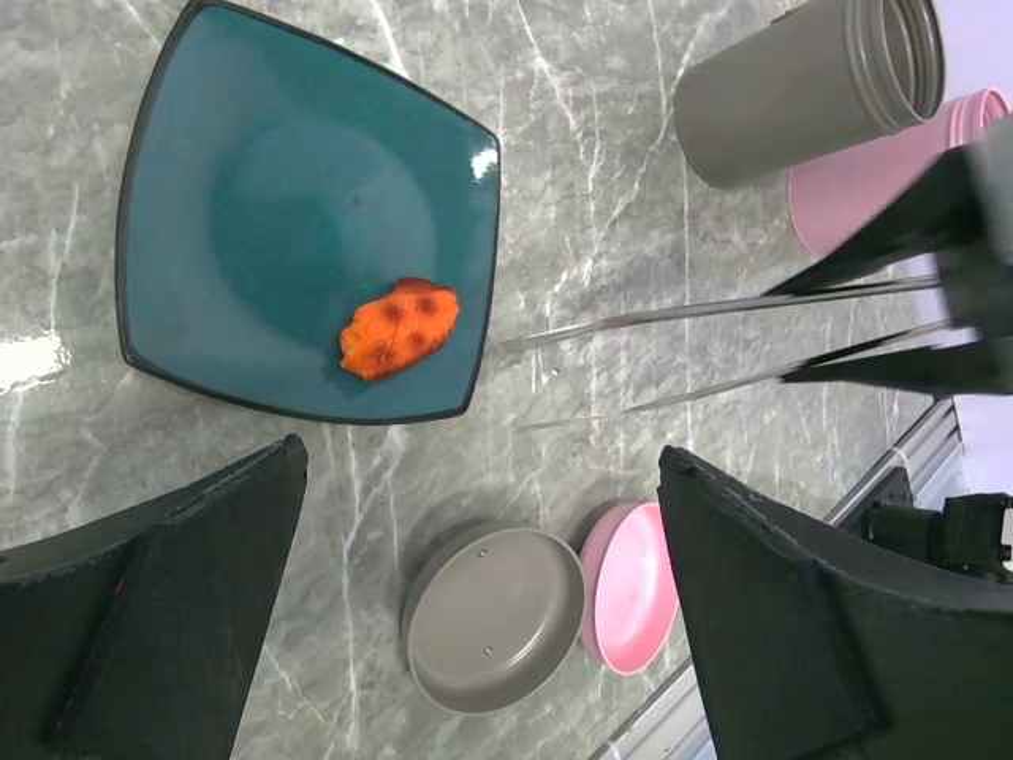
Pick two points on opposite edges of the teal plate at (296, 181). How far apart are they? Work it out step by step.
Physical size ≈ 18.7 cm
Edge pixels: (124, 178), (494, 263)
Size in the image = sqrt((494 - 124)^2 + (263 - 178)^2) = 380 px
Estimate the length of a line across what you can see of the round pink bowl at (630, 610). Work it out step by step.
Physical size ≈ 11.3 cm
Edge pixels: (629, 504), (629, 673)
Size in the image = 673 - 504 = 169 px
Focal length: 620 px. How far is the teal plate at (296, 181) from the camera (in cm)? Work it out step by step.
Depth = focal length * physical size / size in the image = 620 * 18.7 / 380 = 30.5 cm
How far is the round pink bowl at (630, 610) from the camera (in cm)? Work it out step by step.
Depth = focal length * physical size / size in the image = 620 * 11.3 / 169 = 41.5 cm
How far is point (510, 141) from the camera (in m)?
0.40
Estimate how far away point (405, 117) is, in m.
0.34
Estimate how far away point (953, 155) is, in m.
0.22
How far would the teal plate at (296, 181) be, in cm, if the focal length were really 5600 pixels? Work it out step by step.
Depth = focal length * physical size / size in the image = 5600 * 18.7 / 380 = 275.6 cm
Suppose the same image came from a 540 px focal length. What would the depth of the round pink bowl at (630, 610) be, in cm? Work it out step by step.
Depth = focal length * physical size / size in the image = 540 * 11.3 / 169 = 36.1 cm
